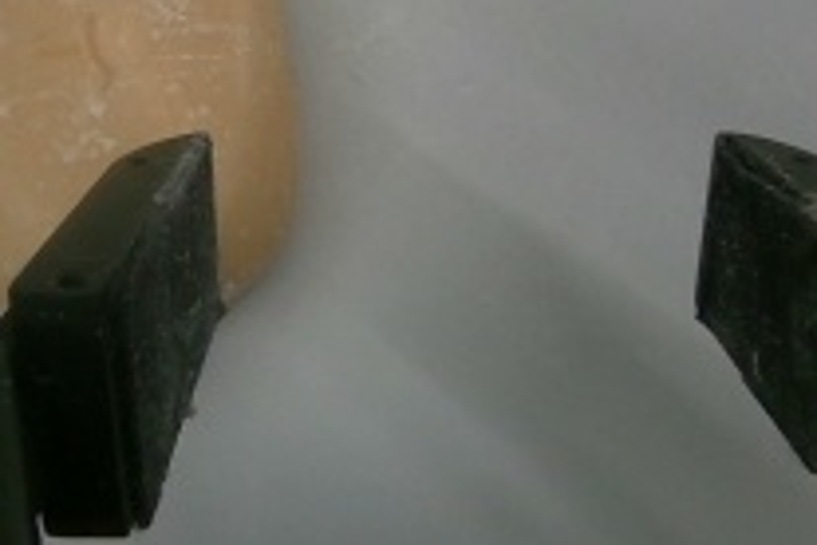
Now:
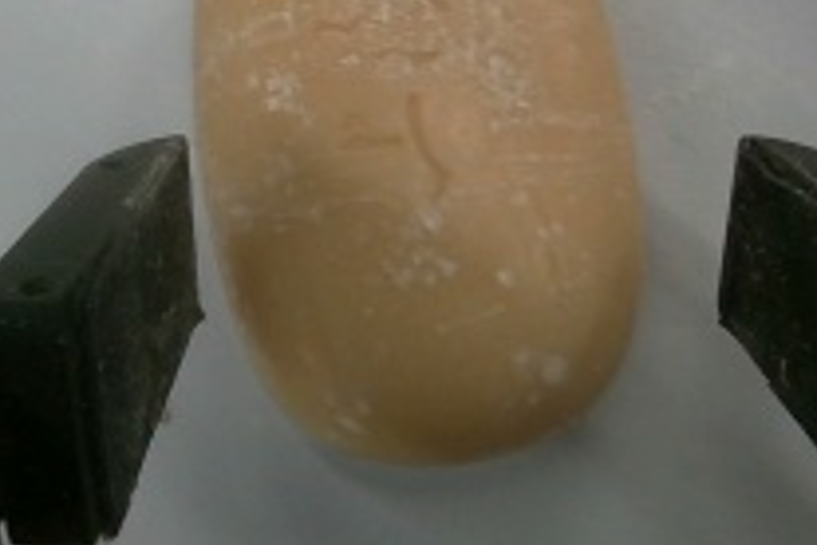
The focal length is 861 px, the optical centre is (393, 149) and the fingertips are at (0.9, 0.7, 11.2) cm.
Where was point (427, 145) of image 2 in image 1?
[98, 51]
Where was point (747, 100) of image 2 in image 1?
[412, 47]
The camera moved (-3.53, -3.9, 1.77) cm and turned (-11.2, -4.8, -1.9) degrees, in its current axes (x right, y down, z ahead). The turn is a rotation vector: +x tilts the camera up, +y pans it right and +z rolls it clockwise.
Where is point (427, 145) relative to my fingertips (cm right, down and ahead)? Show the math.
Match in image 1: (98, 51)
Lens distortion: small
Without the rotation = (98, 51) rotated by (11.2, 4.8, 1.9) degrees = (172, -130)
Shift in y = -130 − 145 = -275 px
Pixels from centre = -130 − 149 = -279 px
Depth = (focal length × move down − pixels from centre × move ahead) / shift = (861 × (-3.9) − (-279) × 1.77) / (-275) = (-3357.9 − (-493.83)) / (-275) = -2864.07 / (-275) = 10.4 cm
Right of the camera = (x − centre x) × depth / focal length = (427 − 393) × 10.4 / 861 = 0.4 cm
Down from the camera = (y − centre y) × depth / focal length = (145 − 149) × 10.4 / 861 = 0.0 cm
Offset = (right, down, depth) − fingertips = (0.4, 0.0, 10.4) − (0.9, 0.7, 11.2) = (-0.5, -0.7, -0.8) cm
If I closed now, would that point be between the fingertips? yes
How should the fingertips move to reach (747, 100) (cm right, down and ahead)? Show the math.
Match in image 1: (412, 47)
Lens distortion: small
Without the rotation = (412, 47) rotated by (11.2, 4.8, 1.9) degrees = (494, -129)
Shift in x = 494 − 747 = -253 px
Pixels from centre = 494 − 393 = 101 px
Depth = (focal length × move right − pixels from centre × move ahead) / shift = (861 × (-3.53) − 101 × 1.77) / (-253) = (-3039.33 − 178.77) / (-253) = -3218.1 / (-253) = 12.7 cm
Right of the camera = (x − centre x) × depth / focal length = (747 − 393) × 12.7 / 861 = 5.2 cm
Down from the camera = (y − centre y) × depth / focal length = (100 − 149) × 12.7 / 861 = -0.7 cm
Offset = (right, down, depth) − fingertips = (5.2, -0.7, 12.7) − (0.9, 0.7, 11.2) = (4.3, -1.4, 1.5) cm
If I closed now, would that point be between the fingertips? no
